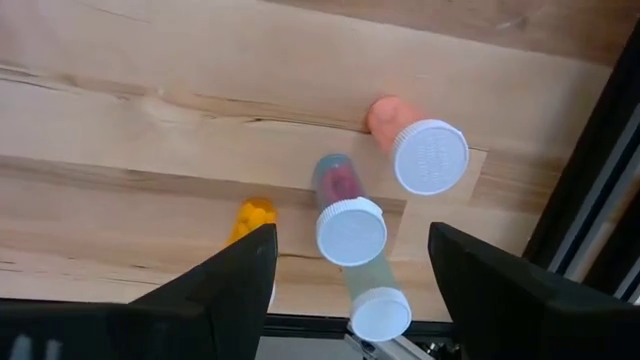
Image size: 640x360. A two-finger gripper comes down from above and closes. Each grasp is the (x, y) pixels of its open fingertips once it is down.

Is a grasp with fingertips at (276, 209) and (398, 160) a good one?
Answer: No

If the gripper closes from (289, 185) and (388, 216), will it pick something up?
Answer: Yes

